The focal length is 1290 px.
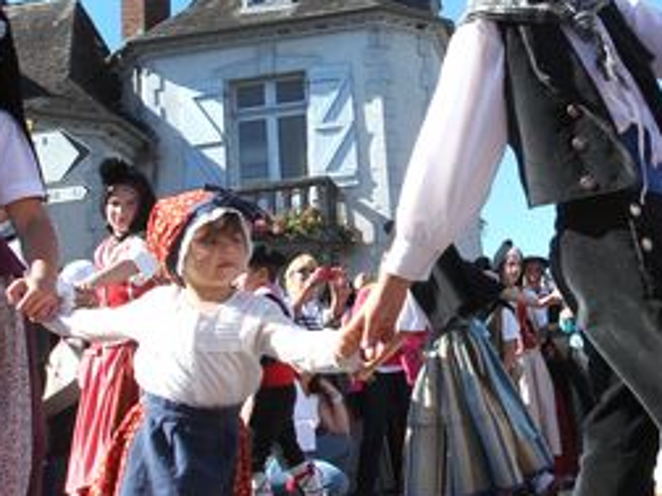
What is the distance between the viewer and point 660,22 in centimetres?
312

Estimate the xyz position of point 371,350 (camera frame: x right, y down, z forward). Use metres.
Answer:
(0.11, 0.25, 3.26)

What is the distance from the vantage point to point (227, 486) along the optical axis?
3.51m

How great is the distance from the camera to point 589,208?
2.85m

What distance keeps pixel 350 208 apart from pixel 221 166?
2738 mm

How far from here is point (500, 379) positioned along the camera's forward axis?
27.5ft

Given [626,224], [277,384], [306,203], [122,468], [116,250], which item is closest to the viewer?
[626,224]

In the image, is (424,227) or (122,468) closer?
(424,227)

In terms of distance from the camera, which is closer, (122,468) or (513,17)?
(513,17)

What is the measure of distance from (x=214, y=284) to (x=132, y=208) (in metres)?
2.52

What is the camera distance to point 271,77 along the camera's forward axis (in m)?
25.3

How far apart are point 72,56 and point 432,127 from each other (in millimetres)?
24795

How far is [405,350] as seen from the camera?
10037 millimetres

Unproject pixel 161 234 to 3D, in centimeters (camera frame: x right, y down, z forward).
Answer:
(-49, -4, 394)

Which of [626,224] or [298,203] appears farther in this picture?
[298,203]

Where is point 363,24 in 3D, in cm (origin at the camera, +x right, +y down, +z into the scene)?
(64, -427, 2474)

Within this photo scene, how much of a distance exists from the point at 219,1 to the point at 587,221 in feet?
80.9

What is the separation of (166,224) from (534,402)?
21.5 ft

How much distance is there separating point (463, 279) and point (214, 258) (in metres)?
0.86

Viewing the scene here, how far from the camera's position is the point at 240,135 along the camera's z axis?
25.5m

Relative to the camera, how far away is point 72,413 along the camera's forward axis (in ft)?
28.8

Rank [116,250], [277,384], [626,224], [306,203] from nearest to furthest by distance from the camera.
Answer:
1. [626,224]
2. [116,250]
3. [277,384]
4. [306,203]

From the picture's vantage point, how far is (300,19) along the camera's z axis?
25004 millimetres
